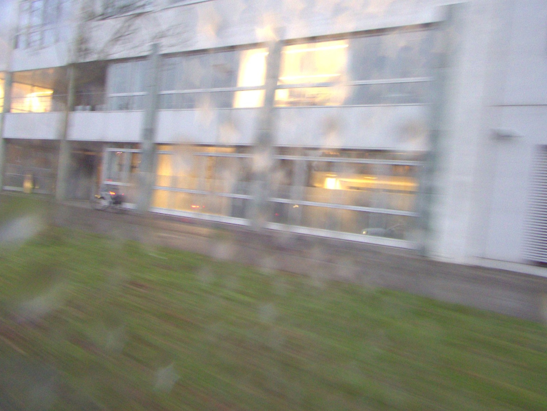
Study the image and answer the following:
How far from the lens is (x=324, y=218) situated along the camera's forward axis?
11.1 metres

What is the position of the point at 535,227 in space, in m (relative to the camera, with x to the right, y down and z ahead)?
(6.72, 0.56, 8.73)

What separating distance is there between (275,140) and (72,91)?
6.61 m

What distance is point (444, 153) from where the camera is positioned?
9.42 meters

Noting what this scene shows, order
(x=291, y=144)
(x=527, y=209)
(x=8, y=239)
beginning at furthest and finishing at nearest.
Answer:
(x=291, y=144)
(x=527, y=209)
(x=8, y=239)

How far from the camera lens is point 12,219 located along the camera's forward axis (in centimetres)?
872

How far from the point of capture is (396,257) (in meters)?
9.68

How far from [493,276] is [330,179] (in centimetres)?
1270

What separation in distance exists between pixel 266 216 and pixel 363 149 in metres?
3.91

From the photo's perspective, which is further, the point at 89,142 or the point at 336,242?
the point at 89,142

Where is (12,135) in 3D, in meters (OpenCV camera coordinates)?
(-14.03, -3.60, 18.05)

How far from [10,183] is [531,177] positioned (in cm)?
2543

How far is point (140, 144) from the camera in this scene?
14.6m

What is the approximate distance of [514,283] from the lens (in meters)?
7.20

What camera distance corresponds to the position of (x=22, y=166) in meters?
24.4

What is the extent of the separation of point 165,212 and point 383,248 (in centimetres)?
864

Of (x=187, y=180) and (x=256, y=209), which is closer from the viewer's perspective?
(x=256, y=209)

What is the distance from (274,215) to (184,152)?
464cm

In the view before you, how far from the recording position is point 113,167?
51.1 ft

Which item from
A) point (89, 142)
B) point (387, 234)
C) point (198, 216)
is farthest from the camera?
point (89, 142)

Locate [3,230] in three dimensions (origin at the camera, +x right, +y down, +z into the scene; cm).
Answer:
(-578, 52, 713)

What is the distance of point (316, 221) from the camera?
11.2 meters
